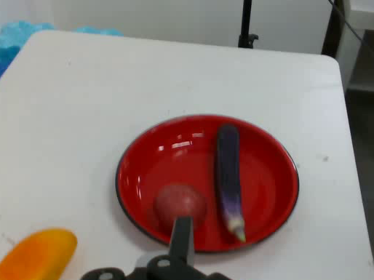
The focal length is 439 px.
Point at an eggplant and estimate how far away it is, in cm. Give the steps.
Location: (228, 178)
Opposite edges: (214, 184), (240, 183)
Size in the image = sqrt((240 - 214)**2 + (184 - 183)**2) = 26 px
Physical size ~ 3.4 cm
Distance from the camera = focal length * physical size / size in the image = 439 * 3.4 / 26 = 57.4 cm
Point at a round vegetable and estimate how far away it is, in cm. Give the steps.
Location: (180, 202)
Opposite edges: (155, 208), (205, 202)
Size in the image = sqrt((205 - 155)**2 + (208 - 202)**2) = 50 px
Physical size ~ 6.1 cm
Distance from the camera = focal length * physical size / size in the image = 439 * 6.1 / 50 = 53.6 cm
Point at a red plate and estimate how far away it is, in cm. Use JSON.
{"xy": [268, 174], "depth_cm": 62.5}
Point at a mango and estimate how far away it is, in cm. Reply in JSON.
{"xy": [28, 276], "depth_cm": 45.7}
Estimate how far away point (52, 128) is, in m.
0.683
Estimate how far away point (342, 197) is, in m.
0.617
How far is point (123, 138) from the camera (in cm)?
67.5
